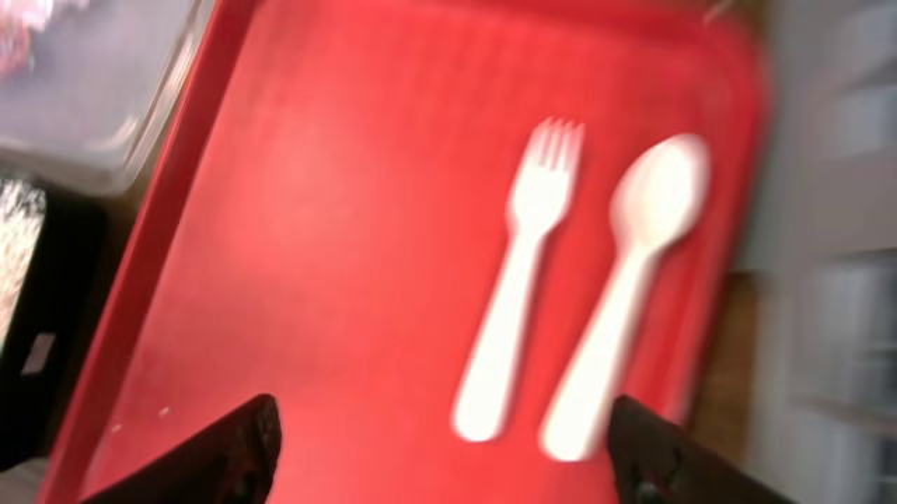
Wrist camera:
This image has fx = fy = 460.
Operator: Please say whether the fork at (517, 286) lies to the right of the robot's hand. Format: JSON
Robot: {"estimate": true}
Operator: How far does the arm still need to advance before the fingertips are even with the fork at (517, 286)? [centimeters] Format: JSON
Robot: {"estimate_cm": 12.6}
